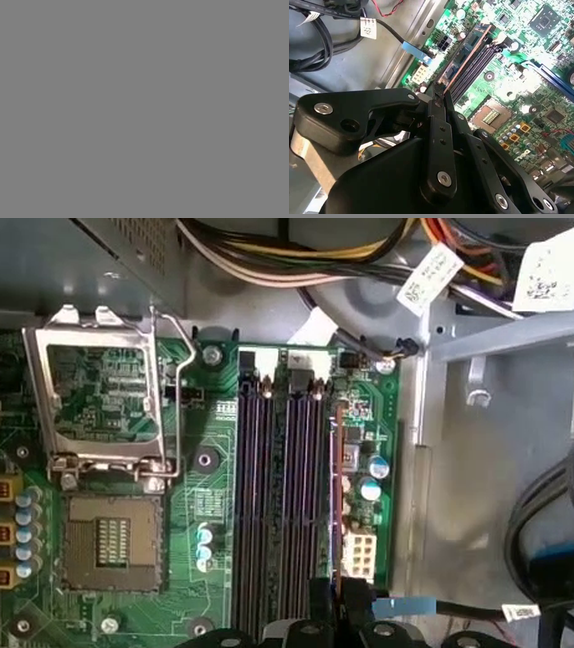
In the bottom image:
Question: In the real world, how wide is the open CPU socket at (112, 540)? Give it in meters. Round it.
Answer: About 0.04 m across.

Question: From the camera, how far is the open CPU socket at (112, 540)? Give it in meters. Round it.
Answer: It's about 0.21 m away.

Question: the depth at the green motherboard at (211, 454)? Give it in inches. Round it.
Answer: 8 in, roughly.

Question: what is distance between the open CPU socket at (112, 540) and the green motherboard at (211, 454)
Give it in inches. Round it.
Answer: I'd say 2 in.

